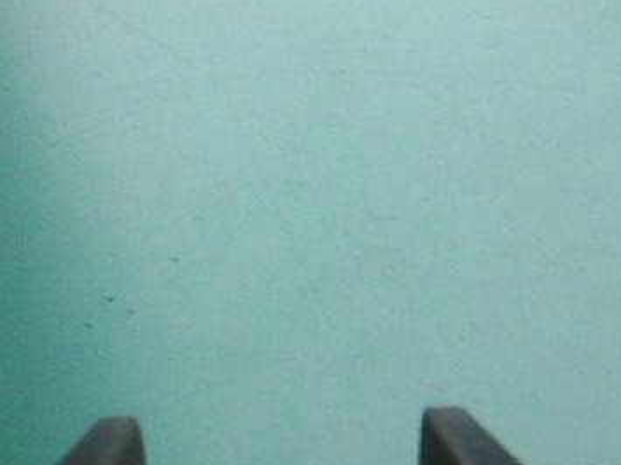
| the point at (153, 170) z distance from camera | 36.3 centimetres |
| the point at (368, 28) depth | 42.8 centimetres |
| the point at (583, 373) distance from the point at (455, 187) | 9.4 centimetres |
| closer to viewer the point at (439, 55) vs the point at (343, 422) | the point at (343, 422) |
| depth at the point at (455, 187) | 36.1 centimetres |
